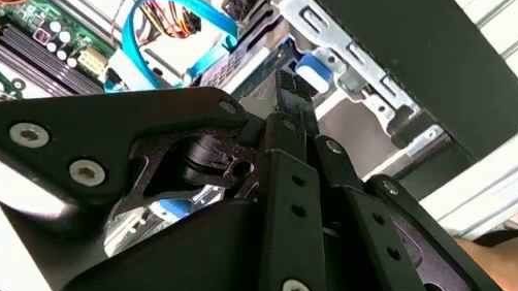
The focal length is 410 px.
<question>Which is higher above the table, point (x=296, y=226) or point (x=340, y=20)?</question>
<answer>point (x=296, y=226)</answer>
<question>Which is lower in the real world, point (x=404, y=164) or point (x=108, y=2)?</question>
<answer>point (x=108, y=2)</answer>
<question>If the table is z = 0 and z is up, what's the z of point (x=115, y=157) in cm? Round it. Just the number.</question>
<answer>26</answer>
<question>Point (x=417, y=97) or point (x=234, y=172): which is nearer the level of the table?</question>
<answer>point (x=417, y=97)</answer>
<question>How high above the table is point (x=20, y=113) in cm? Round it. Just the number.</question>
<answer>26</answer>
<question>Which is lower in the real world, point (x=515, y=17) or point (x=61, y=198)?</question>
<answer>point (x=515, y=17)</answer>
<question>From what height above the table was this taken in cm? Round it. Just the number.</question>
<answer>33</answer>
